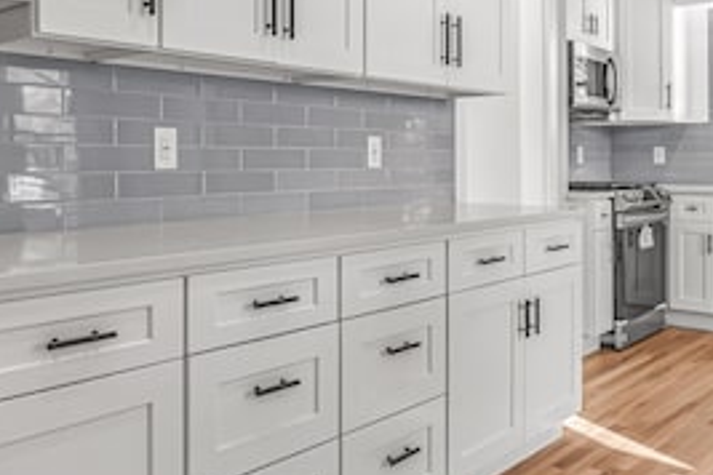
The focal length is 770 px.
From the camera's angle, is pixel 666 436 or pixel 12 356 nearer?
pixel 12 356

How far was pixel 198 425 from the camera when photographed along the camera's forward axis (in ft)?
5.67

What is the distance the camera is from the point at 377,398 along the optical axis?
220 cm

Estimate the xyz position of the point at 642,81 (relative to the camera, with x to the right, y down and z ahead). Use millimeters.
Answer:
(1964, -1082, 5122)

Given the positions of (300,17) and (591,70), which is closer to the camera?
(300,17)

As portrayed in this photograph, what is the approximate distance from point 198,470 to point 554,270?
5.46 feet

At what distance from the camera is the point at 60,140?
206 cm

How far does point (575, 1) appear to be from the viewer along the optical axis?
4.51m

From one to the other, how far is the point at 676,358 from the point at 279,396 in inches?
127

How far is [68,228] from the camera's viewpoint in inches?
82.3

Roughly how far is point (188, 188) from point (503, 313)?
115cm

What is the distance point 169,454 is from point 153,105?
1040 mm

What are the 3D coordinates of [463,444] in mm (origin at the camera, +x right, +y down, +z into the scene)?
(346, 648, 2557)

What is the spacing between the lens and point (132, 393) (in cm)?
159

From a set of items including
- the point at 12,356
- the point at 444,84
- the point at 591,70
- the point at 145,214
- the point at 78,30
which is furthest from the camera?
the point at 591,70

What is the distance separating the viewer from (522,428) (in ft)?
9.28

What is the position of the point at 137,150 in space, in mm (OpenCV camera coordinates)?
(-633, -260, 2229)

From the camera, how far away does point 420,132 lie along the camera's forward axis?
3281 mm

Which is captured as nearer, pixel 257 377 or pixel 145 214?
pixel 257 377

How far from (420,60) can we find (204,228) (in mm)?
1090

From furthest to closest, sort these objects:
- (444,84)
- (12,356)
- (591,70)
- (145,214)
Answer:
(591,70), (444,84), (145,214), (12,356)

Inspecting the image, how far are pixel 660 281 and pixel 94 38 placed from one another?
166 inches

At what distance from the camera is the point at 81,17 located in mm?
1754
